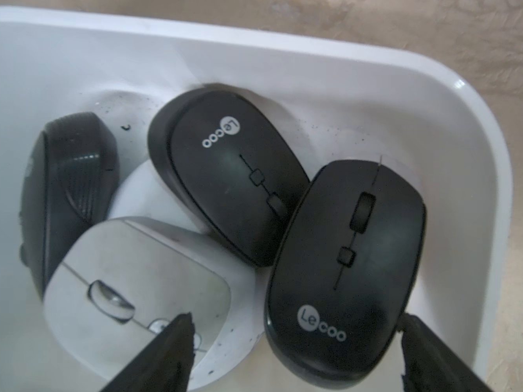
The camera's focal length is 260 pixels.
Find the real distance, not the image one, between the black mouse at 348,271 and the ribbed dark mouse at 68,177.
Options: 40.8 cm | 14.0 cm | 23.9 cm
14.0 cm
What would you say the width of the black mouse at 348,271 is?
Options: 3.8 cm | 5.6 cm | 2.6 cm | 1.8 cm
5.6 cm
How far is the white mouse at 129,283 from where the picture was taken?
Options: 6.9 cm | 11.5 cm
11.5 cm
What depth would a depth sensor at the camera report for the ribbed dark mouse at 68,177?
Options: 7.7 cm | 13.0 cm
13.0 cm
